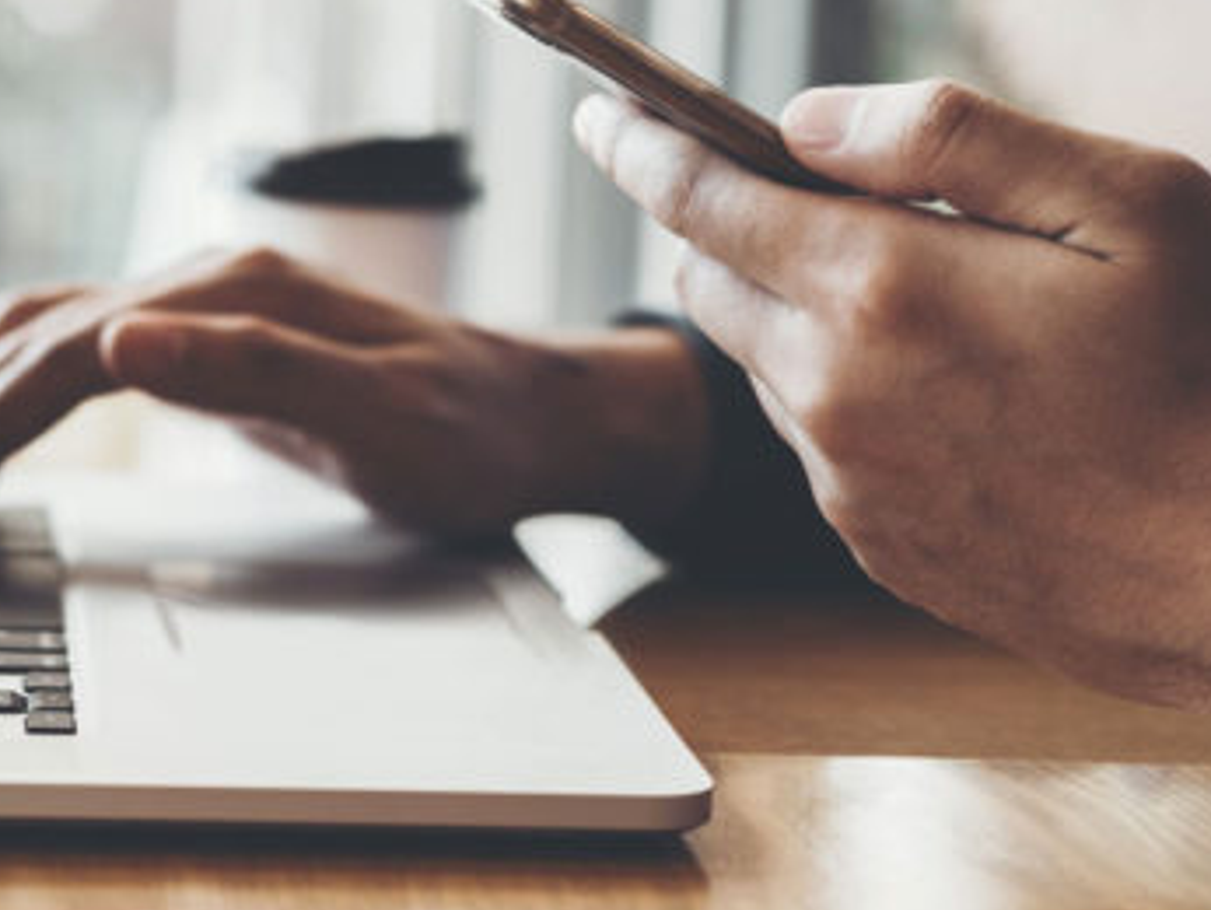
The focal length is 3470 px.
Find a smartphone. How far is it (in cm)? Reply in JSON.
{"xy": [635, 71], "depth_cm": 77.2}
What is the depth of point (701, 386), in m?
1.022
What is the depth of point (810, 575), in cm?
100.5
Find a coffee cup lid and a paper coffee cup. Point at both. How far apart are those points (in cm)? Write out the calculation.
Coffee cup lid: pixel (369, 173), depth ≈ 114.8 cm
Paper coffee cup: pixel (365, 211), depth ≈ 114.7 cm
Difference in the image plane ≈ 1.3 cm
Depth difference = 114.8 - 114.7 = 0.1 cm
Total distance = √(difference in the image plane² + depth difference²) = √(1.3² + 0.1²) = 1.3 cm
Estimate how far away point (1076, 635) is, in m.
0.785
